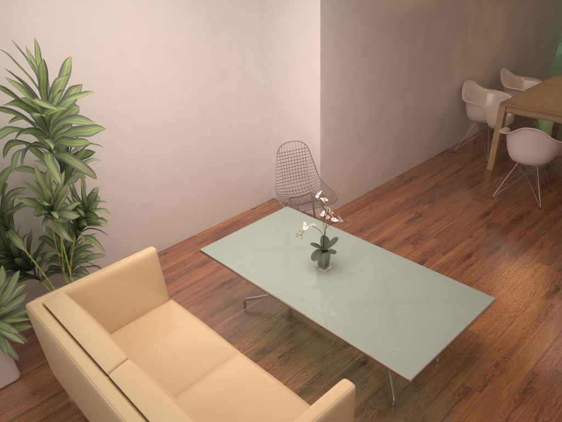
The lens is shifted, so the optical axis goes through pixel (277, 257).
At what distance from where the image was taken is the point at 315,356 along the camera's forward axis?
136 inches

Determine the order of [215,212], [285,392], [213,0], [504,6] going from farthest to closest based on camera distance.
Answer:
[504,6] → [215,212] → [213,0] → [285,392]

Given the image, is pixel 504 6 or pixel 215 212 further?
pixel 504 6

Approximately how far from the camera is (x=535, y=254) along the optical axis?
4382mm

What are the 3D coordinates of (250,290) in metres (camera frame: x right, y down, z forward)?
(-0.23, 0.28, 4.14)

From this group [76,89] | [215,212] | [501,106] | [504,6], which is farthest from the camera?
[504,6]

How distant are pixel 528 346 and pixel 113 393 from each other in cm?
281

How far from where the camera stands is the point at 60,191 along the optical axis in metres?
2.88

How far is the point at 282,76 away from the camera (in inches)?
184

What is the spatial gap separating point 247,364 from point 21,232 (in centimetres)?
216

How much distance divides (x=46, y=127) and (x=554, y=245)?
14.1 feet

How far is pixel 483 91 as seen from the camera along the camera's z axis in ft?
20.5

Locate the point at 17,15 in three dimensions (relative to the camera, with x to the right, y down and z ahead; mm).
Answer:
(-1705, -1592, 3184)

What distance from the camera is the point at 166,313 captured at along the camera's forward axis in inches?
129

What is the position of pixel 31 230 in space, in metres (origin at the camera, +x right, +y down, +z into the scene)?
(-1.77, -0.20, 3.49)

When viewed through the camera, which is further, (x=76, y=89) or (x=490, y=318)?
(x=490, y=318)

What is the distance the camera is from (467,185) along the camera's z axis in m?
5.61

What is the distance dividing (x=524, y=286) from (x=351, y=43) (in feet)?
8.64

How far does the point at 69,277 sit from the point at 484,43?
18.6 ft

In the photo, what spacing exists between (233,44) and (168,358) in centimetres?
297

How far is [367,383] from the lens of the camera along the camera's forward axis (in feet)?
10.6

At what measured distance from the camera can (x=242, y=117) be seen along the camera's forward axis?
4813mm
